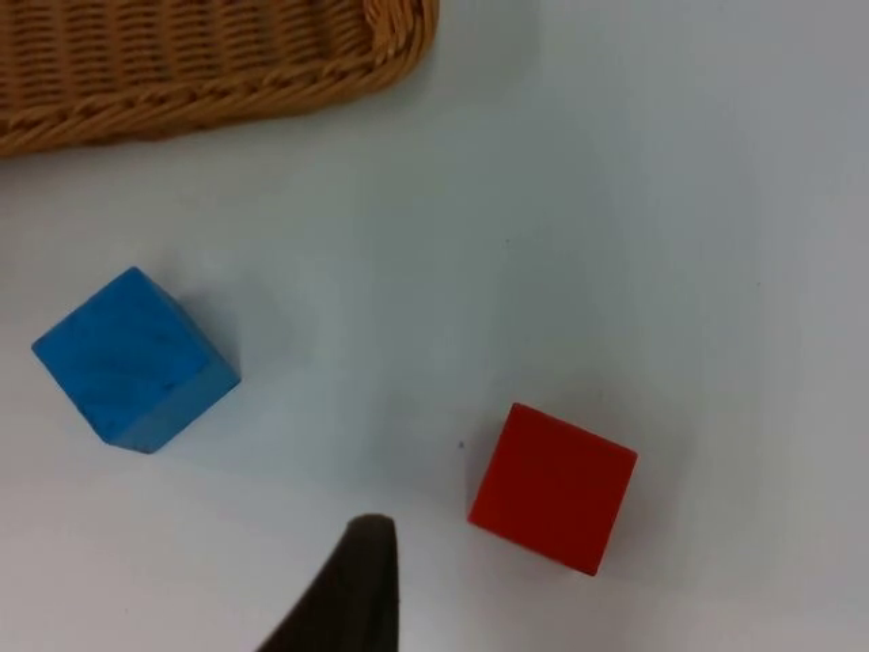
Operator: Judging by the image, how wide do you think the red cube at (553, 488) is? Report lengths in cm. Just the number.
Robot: 4.7
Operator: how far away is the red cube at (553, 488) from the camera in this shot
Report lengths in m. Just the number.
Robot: 0.290
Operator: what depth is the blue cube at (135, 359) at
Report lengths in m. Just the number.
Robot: 0.310
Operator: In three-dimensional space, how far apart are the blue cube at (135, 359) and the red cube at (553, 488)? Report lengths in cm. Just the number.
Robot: 16.1
